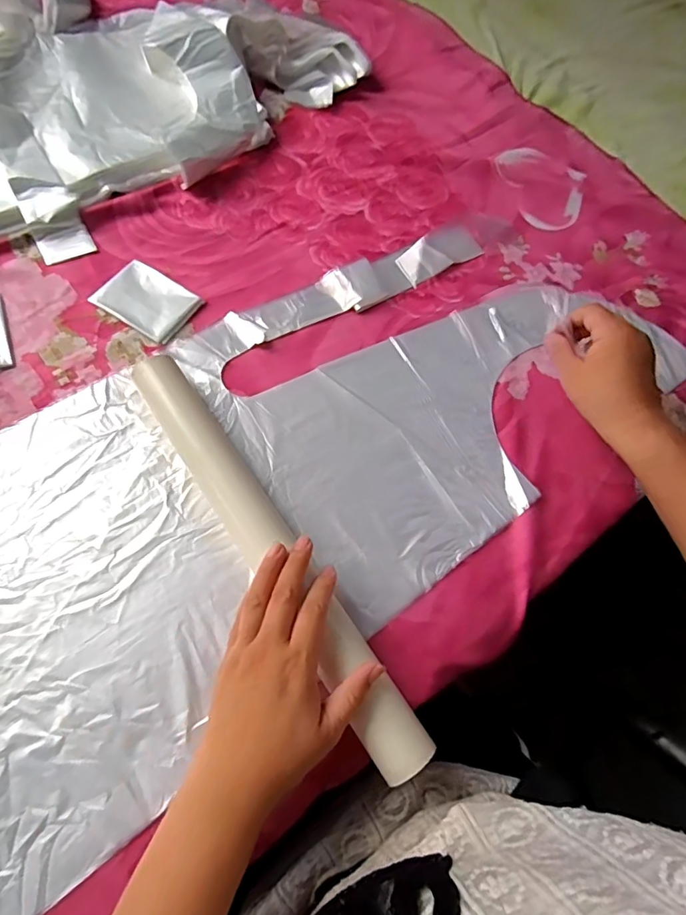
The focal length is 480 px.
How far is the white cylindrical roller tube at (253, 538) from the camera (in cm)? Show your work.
Edges: (153, 358), (417, 774)
Physical size ≈ 37.7 cm
Apparent size = √((417 − 153)² + (774 − 358)²) = 493 px
Depth = focal length × physical size ÷ apparent size = 480 × 37.7 ÷ 493 = 36.7 cm
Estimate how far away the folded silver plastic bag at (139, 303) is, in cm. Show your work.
Edges: (111, 278), (183, 325)
Physical size ≈ 8.3 cm
Apparent size = √((183 − 111)² + (325 − 278)²) = 86 px
Depth = focal length × physical size ÷ apparent size = 480 × 8.3 ÷ 86 = 46.3 cm
